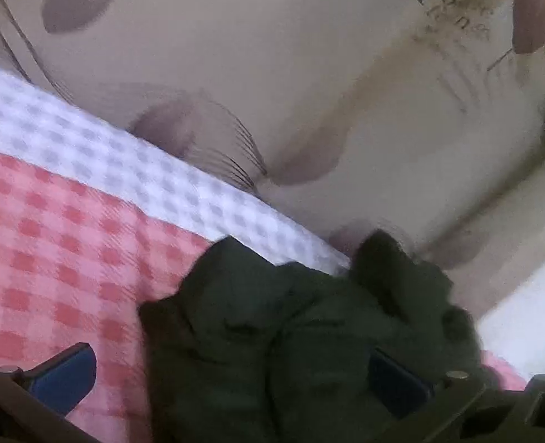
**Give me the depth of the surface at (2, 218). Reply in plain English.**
Looks like 0.189 metres.

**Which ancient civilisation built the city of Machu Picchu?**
Machu Picchu was built by the Inca.

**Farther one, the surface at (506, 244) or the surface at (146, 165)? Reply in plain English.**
the surface at (506, 244)

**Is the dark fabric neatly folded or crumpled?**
It is crumpled into a loose heap.

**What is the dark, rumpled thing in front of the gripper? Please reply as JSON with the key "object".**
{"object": "dark cloth"}

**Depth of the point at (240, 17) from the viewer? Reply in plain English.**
It's about 0.323 metres away.

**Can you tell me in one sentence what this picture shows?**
A crumpled dark cloth lies on a red and white checked fabric, with a greyish-beige patterned fabric behind it and blue-tipped gripper fingers at the lower edge.

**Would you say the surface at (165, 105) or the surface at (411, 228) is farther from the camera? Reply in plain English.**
The surface at (411, 228) is the farther one.

